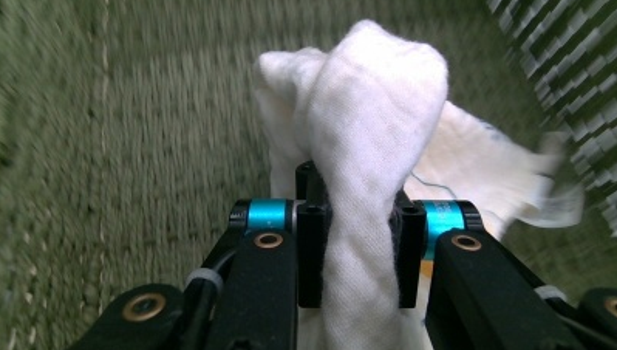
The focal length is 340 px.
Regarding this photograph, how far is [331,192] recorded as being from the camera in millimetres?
85

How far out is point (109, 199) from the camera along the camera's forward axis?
0.548 ft

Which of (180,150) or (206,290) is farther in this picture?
(180,150)

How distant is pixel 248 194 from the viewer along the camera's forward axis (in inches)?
6.66

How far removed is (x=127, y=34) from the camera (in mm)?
203

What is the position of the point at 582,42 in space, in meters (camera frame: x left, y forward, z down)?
(-0.143, 0.171, -0.069)

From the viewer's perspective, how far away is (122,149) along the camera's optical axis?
17.6 centimetres

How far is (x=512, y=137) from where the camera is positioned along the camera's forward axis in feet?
0.60

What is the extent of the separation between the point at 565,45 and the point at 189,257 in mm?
226

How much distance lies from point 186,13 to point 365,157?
0.18 m

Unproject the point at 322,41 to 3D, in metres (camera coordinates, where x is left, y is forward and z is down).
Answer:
(-0.009, 0.204, -0.082)

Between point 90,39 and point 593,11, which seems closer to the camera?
point 593,11

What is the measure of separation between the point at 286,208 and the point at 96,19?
19.5 centimetres

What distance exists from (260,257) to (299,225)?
1.9 cm

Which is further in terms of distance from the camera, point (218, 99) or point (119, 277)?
point (218, 99)

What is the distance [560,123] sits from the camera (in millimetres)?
187

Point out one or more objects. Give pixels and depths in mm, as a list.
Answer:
- cloth (381,102): 88 mm

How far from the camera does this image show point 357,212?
0.08 m
